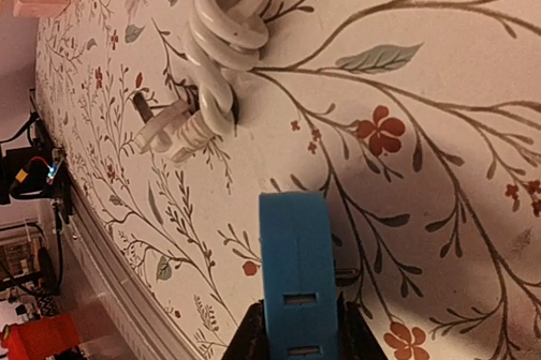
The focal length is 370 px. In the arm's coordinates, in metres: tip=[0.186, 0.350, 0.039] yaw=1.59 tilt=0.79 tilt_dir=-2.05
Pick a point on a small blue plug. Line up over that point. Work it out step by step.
Small blue plug: at (295, 283)
Spot straight below the gripper: (364, 276)
Gap right in the image ≈ 0.008 m (measured parallel to the ground, though from here the point appears left of the landing spot)
Gap up in the image ≈ 0.020 m
Image right, in the arm's axes = (cos(yaw), sin(yaw)) = (cos(1.59), sin(1.59)) = (-0.019, 1.000)
Image up, in the arm's axes = (-sin(yaw), cos(yaw)) = (-1.000, -0.019)
Move = gap right · image right + gap up · image up = 0.008 · (-0.019, 1.000) + 0.020 · (-1.000, -0.019) = (-0.020, 0.008) m
New position = tip + move = (0.186, 0.350) + (-0.020, 0.008) = (0.166, 0.358) m
Distance to move = √((-0.020)² + 0.008²) = 0.022 m
Already lined up (within 0.02 m)? 0.022 ≥ 0.02, so no
